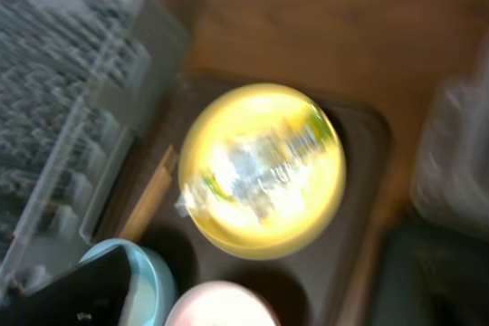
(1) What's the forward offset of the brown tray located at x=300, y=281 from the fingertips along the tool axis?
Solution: 14.9 centimeters
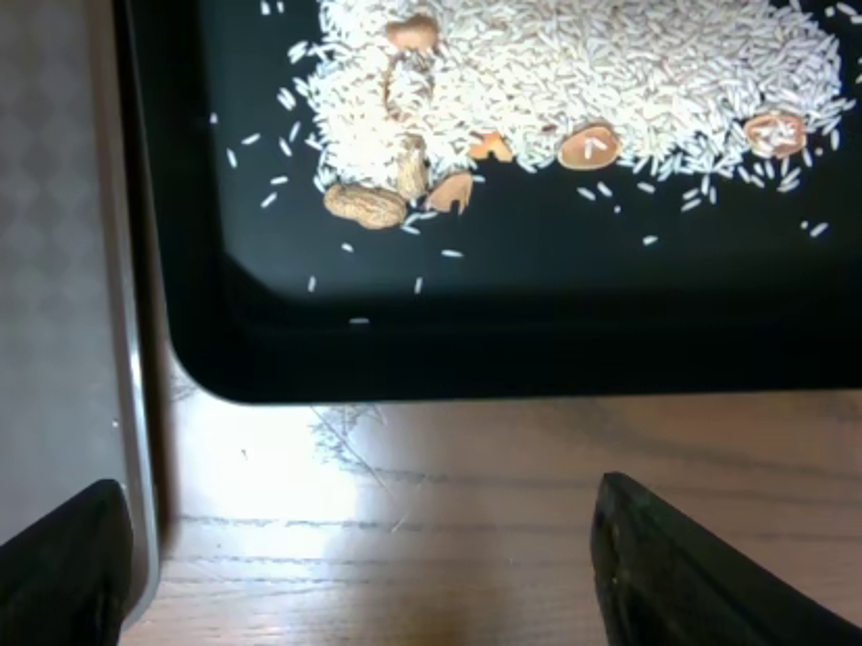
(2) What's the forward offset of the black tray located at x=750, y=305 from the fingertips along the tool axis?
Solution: 14.2 centimeters
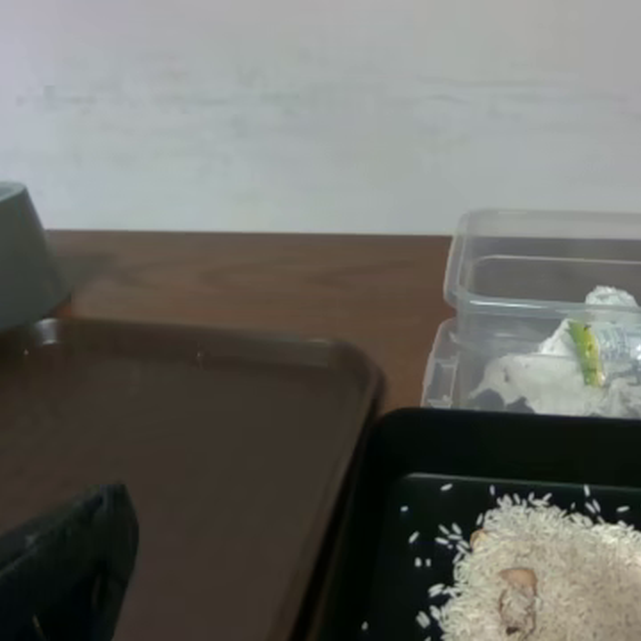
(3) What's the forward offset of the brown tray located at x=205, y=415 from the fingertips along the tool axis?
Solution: 23.7 centimeters
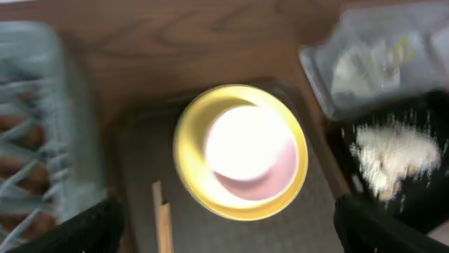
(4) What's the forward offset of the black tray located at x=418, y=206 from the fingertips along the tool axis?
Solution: 20.1 centimeters
